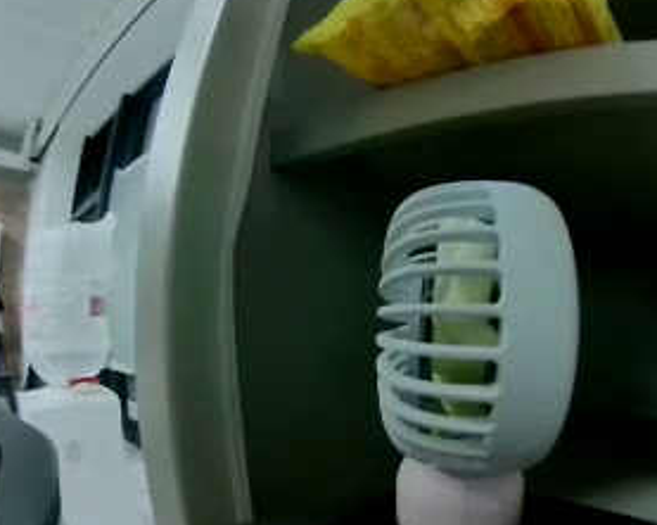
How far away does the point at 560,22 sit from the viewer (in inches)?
3.48

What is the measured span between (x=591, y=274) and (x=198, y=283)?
418mm

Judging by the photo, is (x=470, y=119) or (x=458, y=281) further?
(x=470, y=119)

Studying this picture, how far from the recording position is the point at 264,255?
0.171 metres

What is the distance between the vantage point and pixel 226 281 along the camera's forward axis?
0.128 meters

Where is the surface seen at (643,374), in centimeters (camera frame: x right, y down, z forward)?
(35.6, 12.6, 29.0)

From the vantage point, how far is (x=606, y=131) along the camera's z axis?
0.111 m

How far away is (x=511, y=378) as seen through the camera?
0.054m

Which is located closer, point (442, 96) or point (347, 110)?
point (442, 96)

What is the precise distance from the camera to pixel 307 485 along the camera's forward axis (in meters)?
0.165

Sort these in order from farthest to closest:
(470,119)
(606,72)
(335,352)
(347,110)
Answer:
1. (335,352)
2. (347,110)
3. (470,119)
4. (606,72)

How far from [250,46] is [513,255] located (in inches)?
5.15

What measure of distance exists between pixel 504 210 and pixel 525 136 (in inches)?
3.55

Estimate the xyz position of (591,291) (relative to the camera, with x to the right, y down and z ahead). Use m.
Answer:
(0.309, 0.028, 0.346)

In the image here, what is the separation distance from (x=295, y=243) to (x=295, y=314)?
0.114ft

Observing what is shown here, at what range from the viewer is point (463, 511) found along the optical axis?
0.062 meters

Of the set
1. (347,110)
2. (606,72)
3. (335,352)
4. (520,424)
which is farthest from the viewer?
(335,352)

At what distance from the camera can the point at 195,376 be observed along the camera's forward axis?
0.386 feet

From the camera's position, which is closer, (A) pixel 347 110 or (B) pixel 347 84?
(A) pixel 347 110

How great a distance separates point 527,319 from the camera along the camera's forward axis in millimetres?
56

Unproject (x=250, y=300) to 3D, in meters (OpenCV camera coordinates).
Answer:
(-0.034, 0.016, 0.163)

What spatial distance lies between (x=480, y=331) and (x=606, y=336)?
0.402 meters

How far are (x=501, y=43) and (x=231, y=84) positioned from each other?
96 mm
